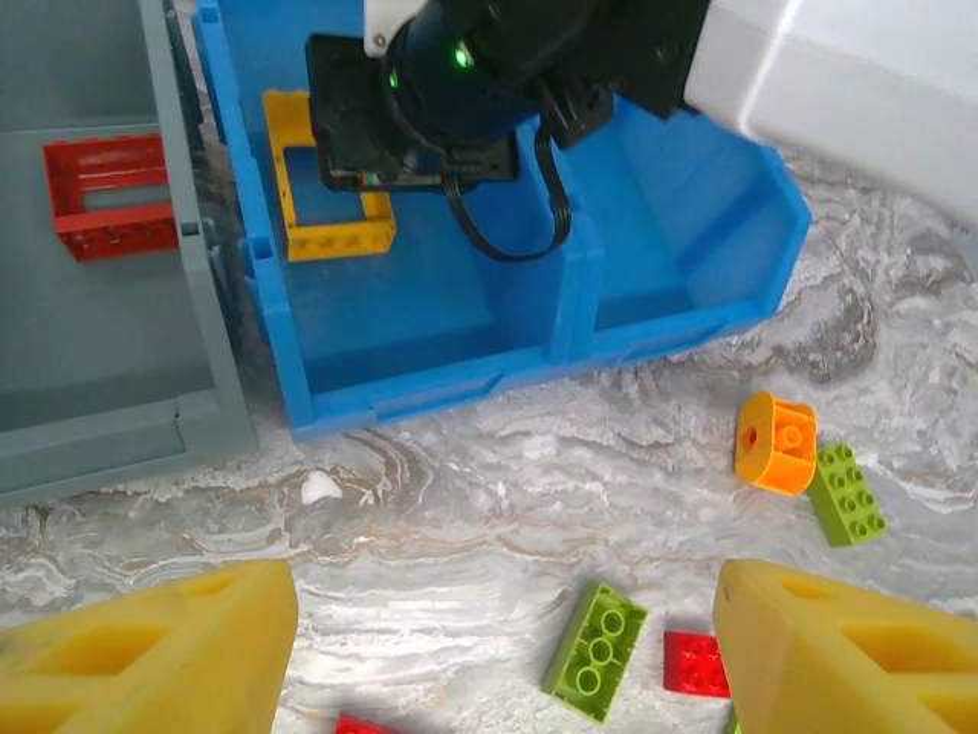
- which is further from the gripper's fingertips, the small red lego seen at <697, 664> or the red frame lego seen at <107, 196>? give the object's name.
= red frame lego
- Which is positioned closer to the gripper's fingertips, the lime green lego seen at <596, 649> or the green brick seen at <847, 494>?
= lime green lego
